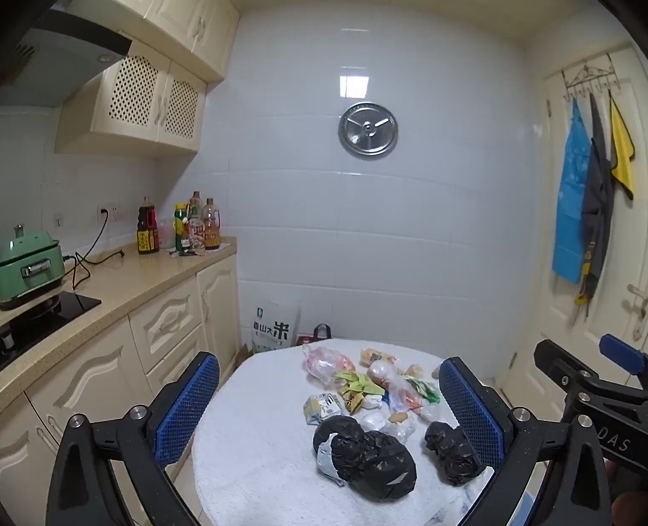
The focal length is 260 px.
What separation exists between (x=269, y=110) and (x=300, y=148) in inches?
11.04

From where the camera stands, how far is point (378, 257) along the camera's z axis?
1.235 m

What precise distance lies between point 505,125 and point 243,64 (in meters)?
1.436

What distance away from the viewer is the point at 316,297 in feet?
4.403

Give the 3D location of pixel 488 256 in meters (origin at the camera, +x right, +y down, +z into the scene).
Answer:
(0.764, -0.037, 1.062)

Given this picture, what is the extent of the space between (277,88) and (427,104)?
2.496ft

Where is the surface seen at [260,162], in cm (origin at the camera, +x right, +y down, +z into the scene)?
(-31.5, -50.1, 122.0)

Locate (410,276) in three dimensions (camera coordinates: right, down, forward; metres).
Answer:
(0.406, 0.060, 1.197)

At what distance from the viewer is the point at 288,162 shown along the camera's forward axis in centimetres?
120.2

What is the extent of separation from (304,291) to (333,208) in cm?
44.1

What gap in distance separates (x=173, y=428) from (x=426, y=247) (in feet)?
4.006

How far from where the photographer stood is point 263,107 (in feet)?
3.823

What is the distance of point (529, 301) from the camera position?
1.001m

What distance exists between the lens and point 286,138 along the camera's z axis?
1.180m

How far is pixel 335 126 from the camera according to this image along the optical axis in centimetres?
113.5

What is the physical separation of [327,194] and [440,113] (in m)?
0.705

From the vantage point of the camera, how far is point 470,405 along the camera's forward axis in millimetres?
75

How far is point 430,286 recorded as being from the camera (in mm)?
1171
